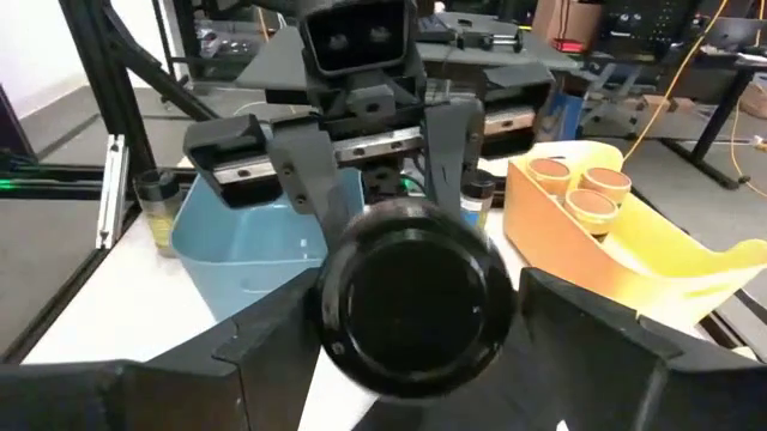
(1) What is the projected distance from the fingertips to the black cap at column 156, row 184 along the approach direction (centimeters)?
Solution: ~32.6cm.
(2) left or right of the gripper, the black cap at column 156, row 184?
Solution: Left.
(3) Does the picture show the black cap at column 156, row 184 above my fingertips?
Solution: Yes.
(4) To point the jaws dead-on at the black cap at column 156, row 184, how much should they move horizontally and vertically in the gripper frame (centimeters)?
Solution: 27.8cm to the left; 6.5cm down.
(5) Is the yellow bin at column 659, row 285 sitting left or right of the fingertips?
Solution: Right.
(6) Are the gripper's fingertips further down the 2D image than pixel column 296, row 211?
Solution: Yes.
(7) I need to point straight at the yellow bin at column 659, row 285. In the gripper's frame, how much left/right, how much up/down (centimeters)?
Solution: 22.7cm to the right; 12.3cm down.
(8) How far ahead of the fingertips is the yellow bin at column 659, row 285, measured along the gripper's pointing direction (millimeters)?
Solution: ~204mm.
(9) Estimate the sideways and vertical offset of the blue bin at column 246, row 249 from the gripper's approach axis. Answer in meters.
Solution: 0.200m to the left; 0.162m down.
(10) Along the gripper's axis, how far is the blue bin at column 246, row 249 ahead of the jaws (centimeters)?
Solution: ~36.1cm.
